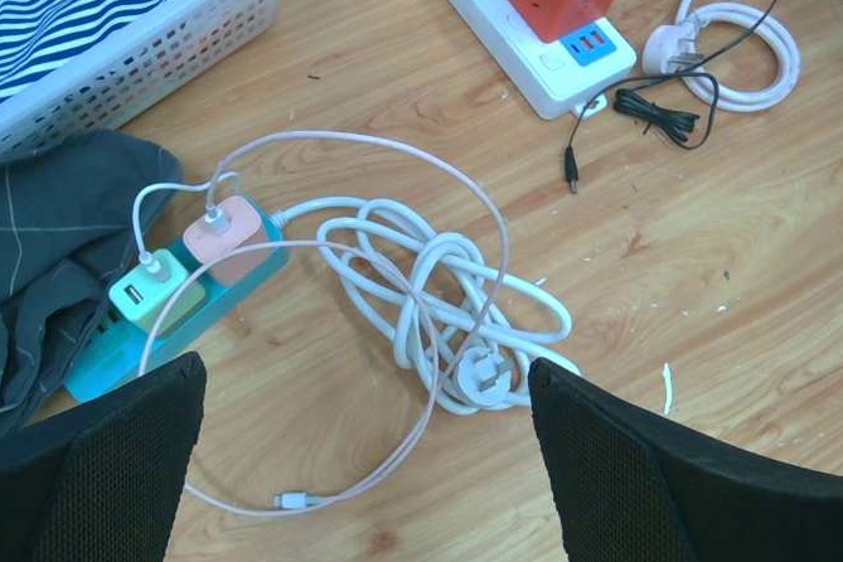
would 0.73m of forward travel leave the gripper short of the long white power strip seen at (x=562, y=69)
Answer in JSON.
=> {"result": false}
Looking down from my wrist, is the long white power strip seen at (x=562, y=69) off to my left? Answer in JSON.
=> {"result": false}
